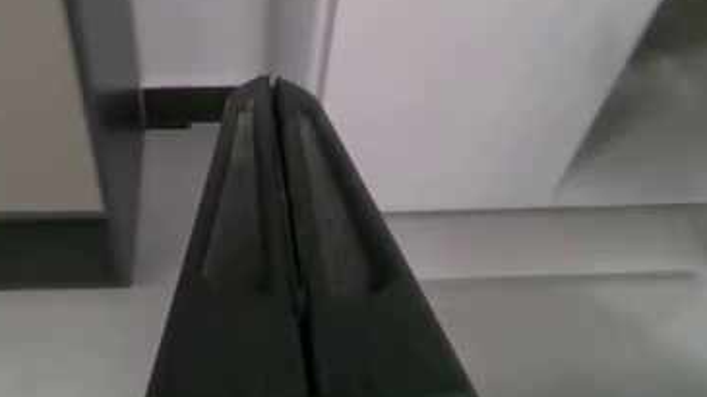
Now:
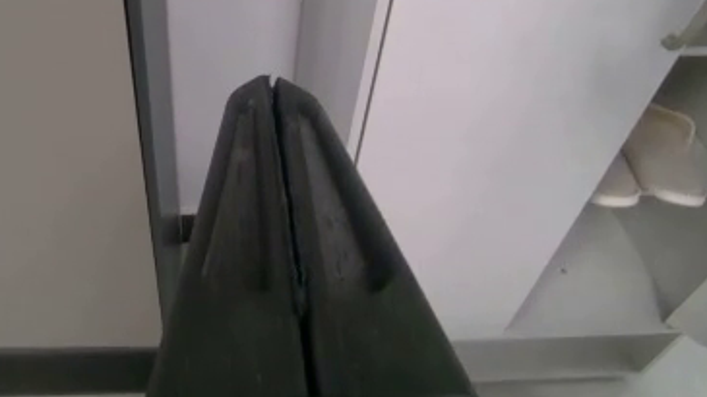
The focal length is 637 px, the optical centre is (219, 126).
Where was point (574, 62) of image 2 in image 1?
out of view
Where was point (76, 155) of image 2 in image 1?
out of view
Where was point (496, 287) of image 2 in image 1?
[547, 118]
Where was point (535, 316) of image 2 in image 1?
[591, 180]
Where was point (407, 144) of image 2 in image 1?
out of view
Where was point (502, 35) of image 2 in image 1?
out of view
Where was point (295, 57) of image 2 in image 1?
out of view
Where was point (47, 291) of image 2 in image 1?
out of view
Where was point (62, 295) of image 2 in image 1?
out of view
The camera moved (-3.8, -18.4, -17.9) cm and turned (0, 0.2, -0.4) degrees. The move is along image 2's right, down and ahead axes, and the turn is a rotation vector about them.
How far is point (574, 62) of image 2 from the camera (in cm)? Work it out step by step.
In image 1: out of view, so can't triangulate
Depth by eye ≈ 47.7 cm
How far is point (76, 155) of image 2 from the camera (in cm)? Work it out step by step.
In image 1: out of view, so can't triangulate
Depth by eye ≈ 53.3 cm
